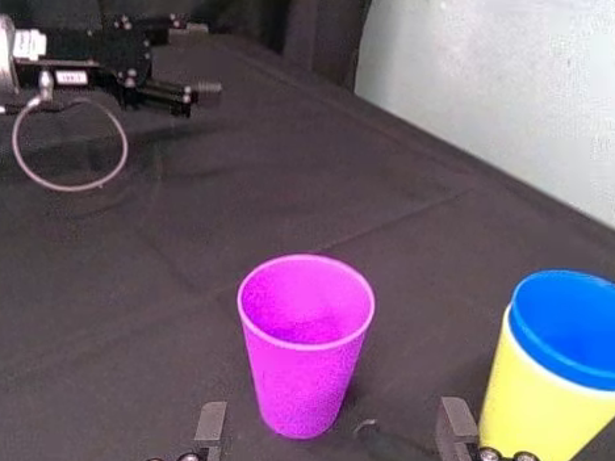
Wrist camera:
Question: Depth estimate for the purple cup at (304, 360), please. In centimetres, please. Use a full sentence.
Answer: Seen from the camera, the purple cup at (304, 360) lies at a depth of 22.2 cm.

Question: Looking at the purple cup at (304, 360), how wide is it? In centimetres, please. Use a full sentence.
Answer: Measured across, the purple cup at (304, 360) comes to 5.8 cm.

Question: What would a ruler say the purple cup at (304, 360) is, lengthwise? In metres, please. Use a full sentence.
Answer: The estimated length of the purple cup at (304, 360) is 0.094 m.

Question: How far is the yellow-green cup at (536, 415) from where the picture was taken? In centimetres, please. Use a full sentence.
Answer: From where the picture was taken, the yellow-green cup at (536, 415) is about 22.6 cm away.

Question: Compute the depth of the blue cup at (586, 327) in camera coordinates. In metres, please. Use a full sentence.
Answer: Measured from the camera, the blue cup at (586, 327) is 0.250 m away.

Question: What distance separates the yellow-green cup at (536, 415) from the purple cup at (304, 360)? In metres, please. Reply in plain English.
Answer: Straight-line distance, the yellow-green cup at (536, 415) to the purple cup at (304, 360): 0.105 m.

